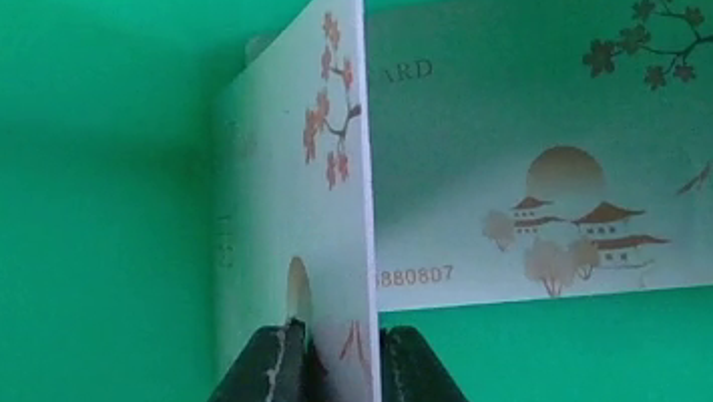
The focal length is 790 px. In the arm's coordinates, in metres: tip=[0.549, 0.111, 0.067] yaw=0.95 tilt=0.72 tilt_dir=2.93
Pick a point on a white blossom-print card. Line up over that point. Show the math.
White blossom-print card: at (563, 135)
Spot straight below the gripper: (336, 368)
Gap right in the image ~ 0.026 m
Gap up in the image ~ 0.033 m
Image right, in the arm's axes = (cos(yaw), sin(yaw)) = (cos(0.95), sin(0.95)) = (0.582, 0.813)
Image up, in the arm's axes = (-sin(yaw), cos(yaw)) = (-0.813, 0.582)
Move = gap right * image right + gap up * image up = 0.026 * (0.582, 0.813) + 0.033 * (-0.813, 0.582) = (-0.012, 0.040) m
Goal = tip + move = (0.549, 0.111) + (-0.012, 0.040) = (0.537, 0.151) m
Length of the move = sqrt((-0.012)**2 + 0.040**2) = 0.042 m
Already lined up (within 0.02 m)? 0.042 >= 0.02, so no
